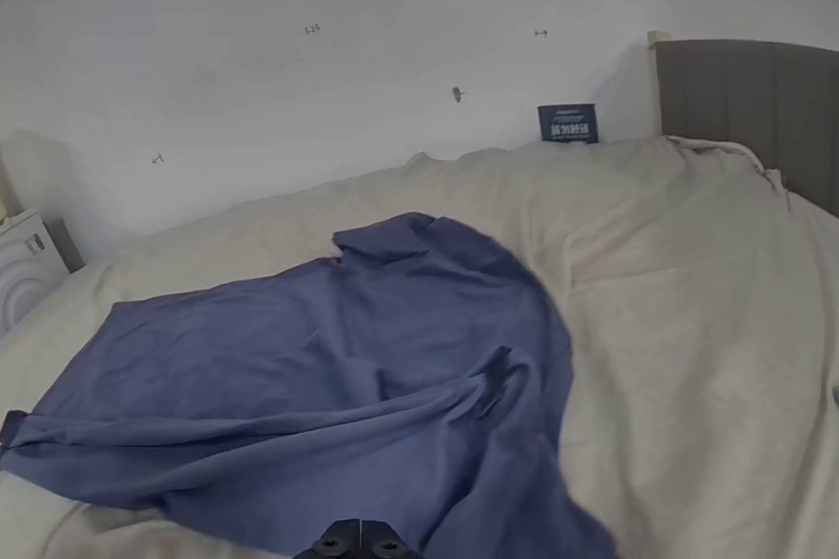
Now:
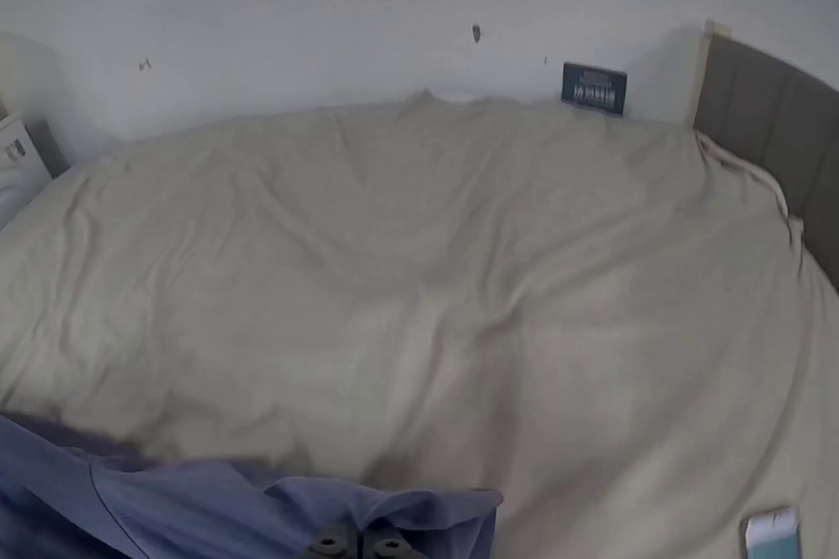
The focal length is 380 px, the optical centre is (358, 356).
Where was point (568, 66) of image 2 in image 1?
[541, 109]
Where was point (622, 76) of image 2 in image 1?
[590, 107]
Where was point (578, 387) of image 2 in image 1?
[644, 318]
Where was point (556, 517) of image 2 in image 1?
[676, 421]
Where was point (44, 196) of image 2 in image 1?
[64, 287]
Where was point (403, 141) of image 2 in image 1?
[414, 189]
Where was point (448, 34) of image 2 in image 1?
[432, 99]
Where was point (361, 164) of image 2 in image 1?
[382, 209]
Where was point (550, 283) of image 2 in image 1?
[586, 253]
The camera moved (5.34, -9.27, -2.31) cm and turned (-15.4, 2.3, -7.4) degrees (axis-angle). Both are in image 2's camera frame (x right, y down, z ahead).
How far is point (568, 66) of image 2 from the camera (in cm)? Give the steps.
In image 1: (541, 109)
Lens distortion: too large to triangulate
Depth by eye ≈ 66.9 cm
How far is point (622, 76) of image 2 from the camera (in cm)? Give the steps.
In image 1: (590, 107)
Lens distortion: too large to triangulate
Depth by eye ≈ 63.3 cm
